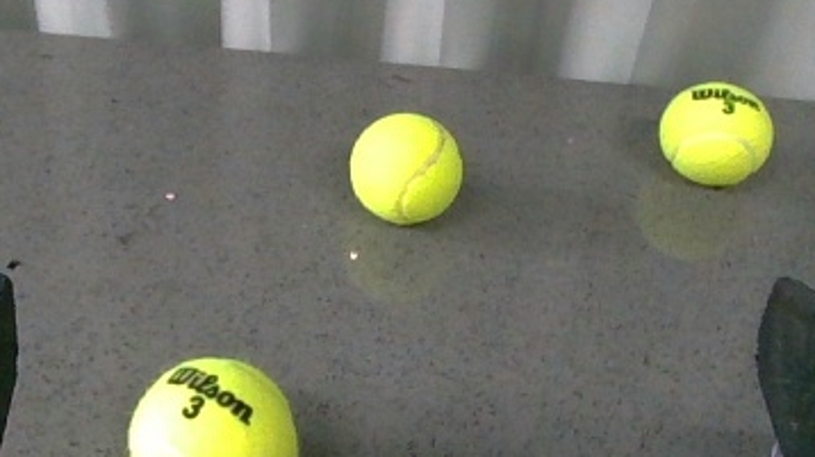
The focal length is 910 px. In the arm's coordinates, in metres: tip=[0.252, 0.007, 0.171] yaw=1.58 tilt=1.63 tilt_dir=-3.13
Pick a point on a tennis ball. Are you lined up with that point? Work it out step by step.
Tennis ball: at (212, 444)
Spot straight below the gripper: below the image
Error right in the image ≈ -0.035 m
Error up in the image ≈ 0.176 m
Image right, in the arm's axes = (cos(yaw), sin(yaw)) = (cos(1.58), sin(1.58)) = (-0.009, 1.000)
Image up, in the arm's axes = (-sin(yaw), cos(yaw)) = (-1.000, -0.009)
Move = error right × image right + error up × image up = -0.035 × (-0.009, 1.000) + 0.176 × (-1.000, -0.009) = (-0.176, -0.037) m
New position = tip + move = (0.252, 0.007) + (-0.176, -0.037) = (0.076, -0.030) m
Distance to move = √((-0.176)² + (-0.037)²) = 0.180 m
Lined up (within 0.02 m)? 0.180 ≥ 0.02, so no
